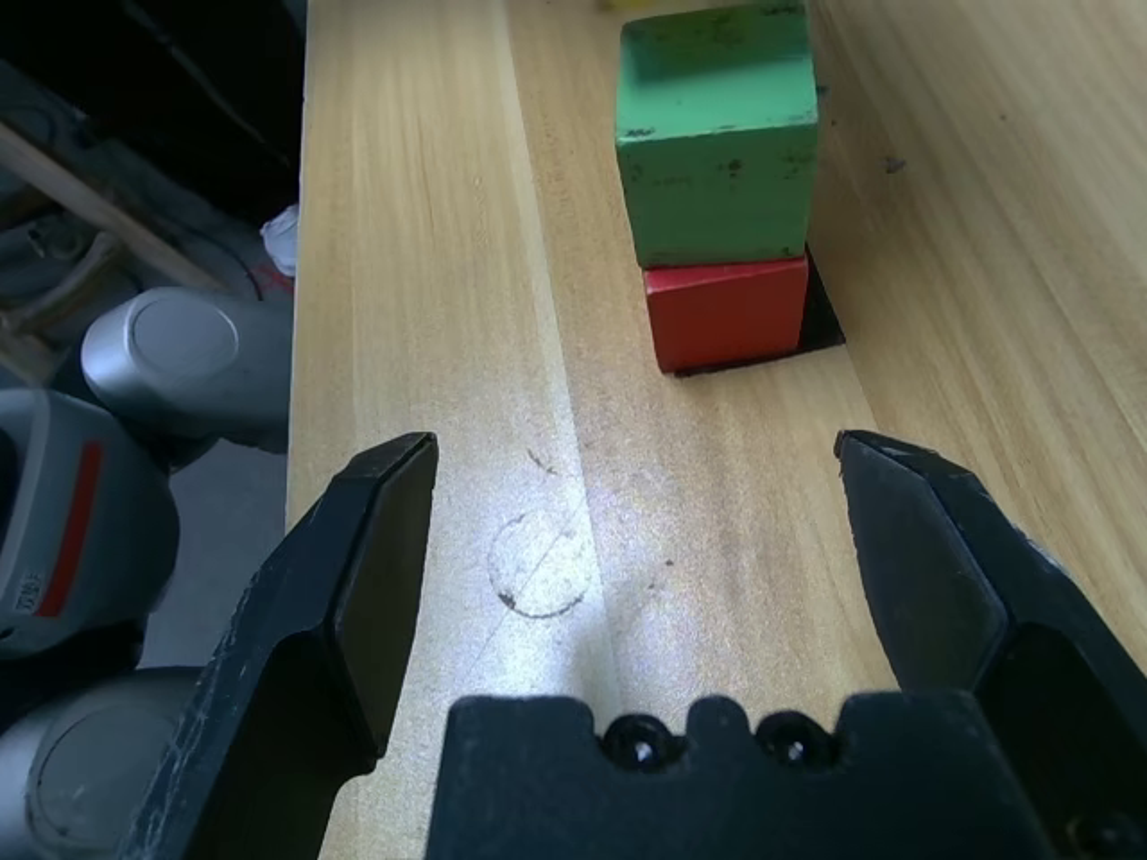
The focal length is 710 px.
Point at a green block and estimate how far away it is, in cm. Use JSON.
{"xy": [717, 135], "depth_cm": 13.8}
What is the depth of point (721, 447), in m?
0.195
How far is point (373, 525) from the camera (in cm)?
9.4
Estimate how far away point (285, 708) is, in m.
0.077
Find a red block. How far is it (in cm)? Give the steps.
Location: (726, 310)
Opposite edges: (650, 321), (804, 309)
Apparent span = √((804 − 650)² + (321 − 309)²) = 154 px
True span ≈ 4.0 cm
Depth = focal length × true span / apparent span = 710 × 4.0 / 154 = 18.4 cm
